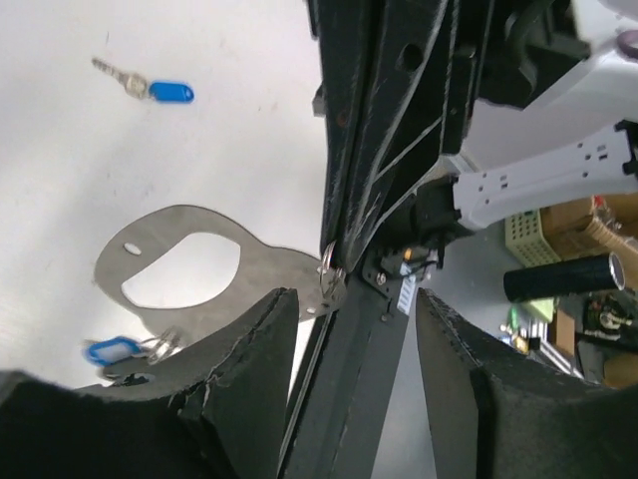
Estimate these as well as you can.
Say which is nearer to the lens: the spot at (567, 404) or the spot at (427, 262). The spot at (567, 404).
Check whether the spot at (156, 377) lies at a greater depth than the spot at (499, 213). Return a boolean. False
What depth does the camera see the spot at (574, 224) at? ~75.8 cm.
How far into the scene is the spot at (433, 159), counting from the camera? ~20.2 cm.
